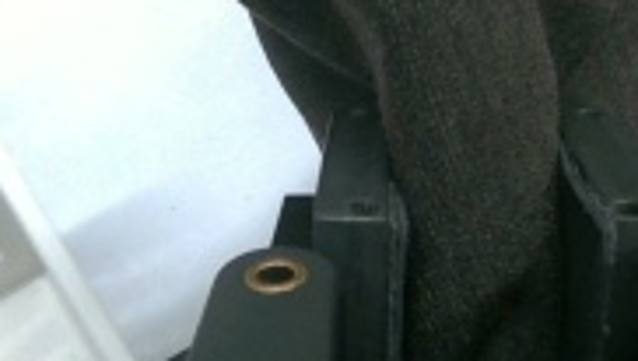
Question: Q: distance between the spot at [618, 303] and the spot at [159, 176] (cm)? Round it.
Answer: About 24 cm apart.

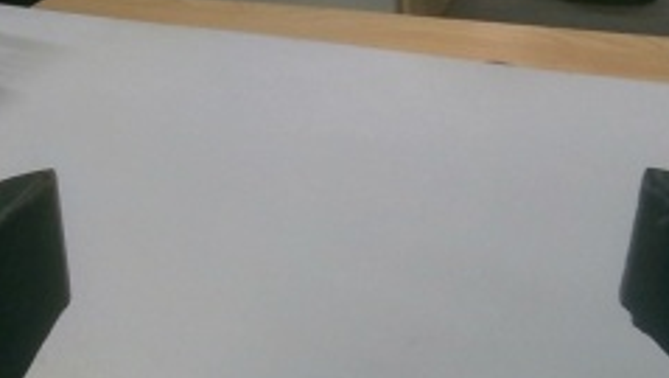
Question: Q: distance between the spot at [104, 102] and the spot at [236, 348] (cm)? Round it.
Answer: About 26 cm apart.

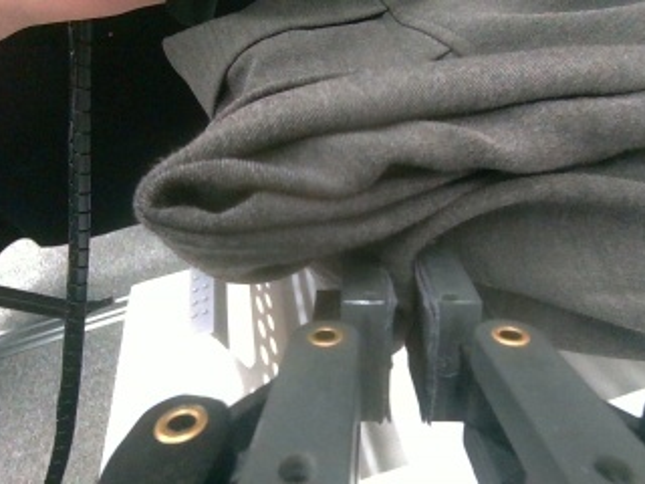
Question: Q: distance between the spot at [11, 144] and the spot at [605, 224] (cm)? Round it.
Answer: About 147 cm apart.

